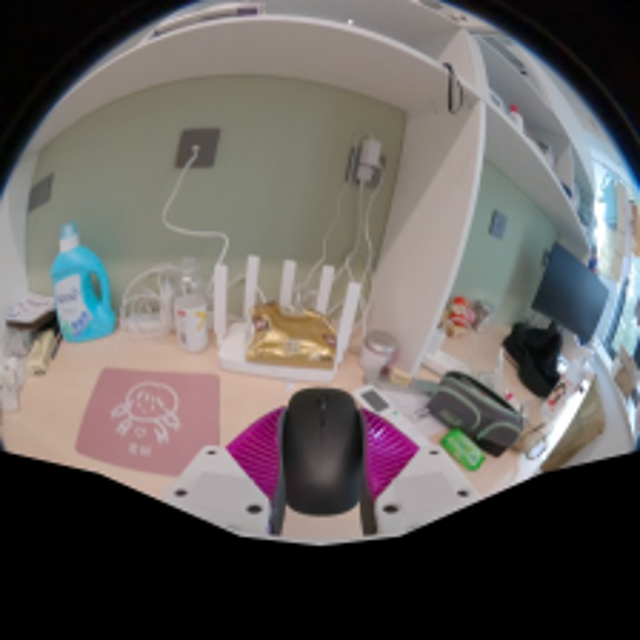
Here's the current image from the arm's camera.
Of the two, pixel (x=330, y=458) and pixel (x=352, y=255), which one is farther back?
Pixel (x=352, y=255)

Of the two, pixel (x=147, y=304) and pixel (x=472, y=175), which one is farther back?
Pixel (x=147, y=304)

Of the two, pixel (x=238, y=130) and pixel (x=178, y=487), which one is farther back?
Pixel (x=238, y=130)

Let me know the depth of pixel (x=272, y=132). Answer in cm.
Roughly 40.9 centimeters

